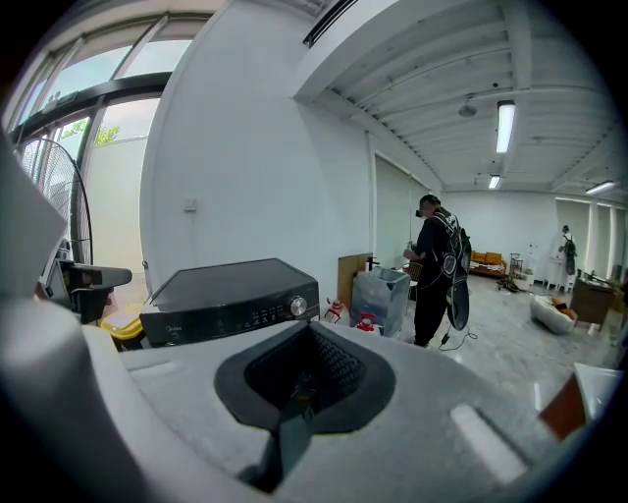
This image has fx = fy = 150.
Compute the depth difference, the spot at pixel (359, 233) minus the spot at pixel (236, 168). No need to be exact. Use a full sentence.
The spot at pixel (359, 233) is farther from the camera than the spot at pixel (236, 168) by 0.8 m.

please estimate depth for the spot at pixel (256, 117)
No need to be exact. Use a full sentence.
From the viewpoint of this photo, the spot at pixel (256, 117) is 1.0 m away.

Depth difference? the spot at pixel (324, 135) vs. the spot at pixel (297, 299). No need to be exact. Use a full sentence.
Along the optical axis, the spot at pixel (324, 135) is offset behind the spot at pixel (297, 299) by 0.9 m.

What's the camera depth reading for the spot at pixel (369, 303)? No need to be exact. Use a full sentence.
In camera coordinates, the spot at pixel (369, 303) has a depth of 1.5 m.

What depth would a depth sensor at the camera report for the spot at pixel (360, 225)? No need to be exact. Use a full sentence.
The spot at pixel (360, 225) sits 1.8 m from the camera.

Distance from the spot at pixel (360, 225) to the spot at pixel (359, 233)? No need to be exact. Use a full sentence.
A straight line from the spot at pixel (359, 233) to the spot at pixel (360, 225) would be 0.1 m long.

